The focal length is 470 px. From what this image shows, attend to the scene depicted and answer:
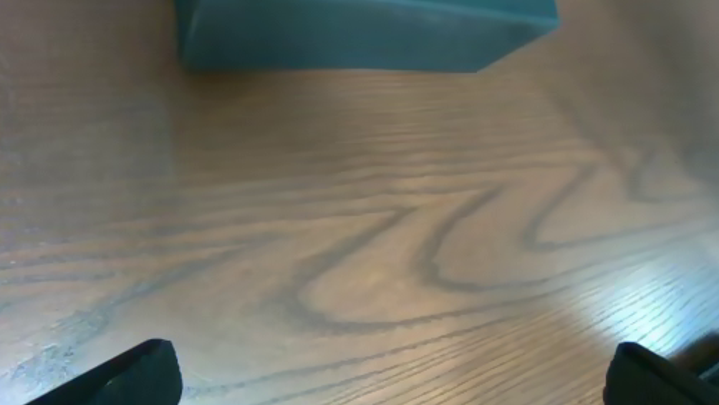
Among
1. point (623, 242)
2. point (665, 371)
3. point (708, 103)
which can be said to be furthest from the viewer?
point (708, 103)

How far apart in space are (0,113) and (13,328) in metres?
0.100

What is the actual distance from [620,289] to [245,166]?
33.1 cm

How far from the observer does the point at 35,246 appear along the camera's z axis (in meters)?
0.227

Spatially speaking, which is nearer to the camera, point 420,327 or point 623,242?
point 420,327

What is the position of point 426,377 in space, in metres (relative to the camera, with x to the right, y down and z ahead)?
(0.044, 0.115, 0.304)

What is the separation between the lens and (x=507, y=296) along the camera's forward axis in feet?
1.111

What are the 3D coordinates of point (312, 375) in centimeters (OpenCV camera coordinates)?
(-2.7, 10.1, 27.4)

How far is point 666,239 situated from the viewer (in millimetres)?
425

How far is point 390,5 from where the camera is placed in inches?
8.74

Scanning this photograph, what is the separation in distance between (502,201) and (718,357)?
0.286 m

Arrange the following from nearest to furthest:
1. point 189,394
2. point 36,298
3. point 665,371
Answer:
point 665,371 < point 36,298 < point 189,394

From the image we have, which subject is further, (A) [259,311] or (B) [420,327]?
(B) [420,327]

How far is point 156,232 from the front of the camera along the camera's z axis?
0.249 meters

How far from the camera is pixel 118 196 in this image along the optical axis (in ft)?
0.798

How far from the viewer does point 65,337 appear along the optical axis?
0.747ft

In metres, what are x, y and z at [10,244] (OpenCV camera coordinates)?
(-0.160, 0.019, 0.224)

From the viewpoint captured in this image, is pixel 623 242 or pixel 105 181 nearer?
pixel 105 181

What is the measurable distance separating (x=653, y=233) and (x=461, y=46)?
0.279 meters

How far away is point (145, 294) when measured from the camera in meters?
0.244

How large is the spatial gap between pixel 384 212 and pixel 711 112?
423mm

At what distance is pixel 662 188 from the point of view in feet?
1.412

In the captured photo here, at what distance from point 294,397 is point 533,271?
0.199 m
